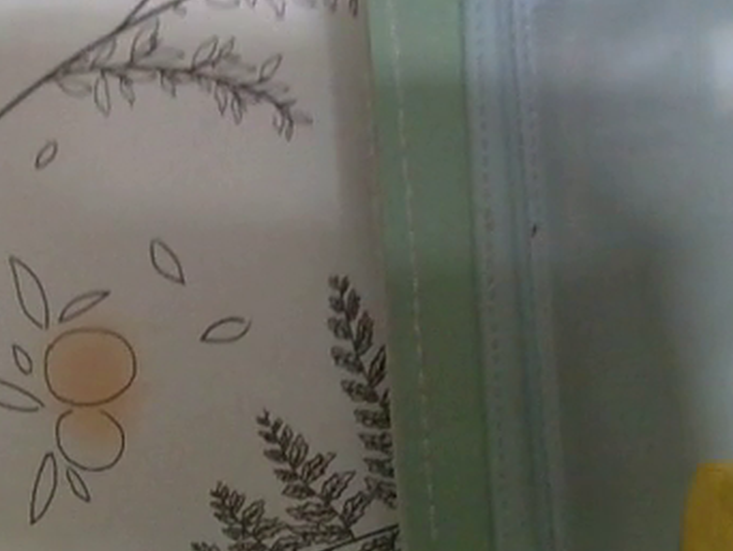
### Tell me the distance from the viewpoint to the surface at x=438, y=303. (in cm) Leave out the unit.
11.5

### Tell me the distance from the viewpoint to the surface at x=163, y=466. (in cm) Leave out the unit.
11.5

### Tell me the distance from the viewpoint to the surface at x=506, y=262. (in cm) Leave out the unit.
11.5

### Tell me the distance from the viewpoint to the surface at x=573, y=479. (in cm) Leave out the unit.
11.8

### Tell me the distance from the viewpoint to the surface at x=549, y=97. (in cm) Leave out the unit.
11.3

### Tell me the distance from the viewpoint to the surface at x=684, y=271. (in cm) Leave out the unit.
11.6

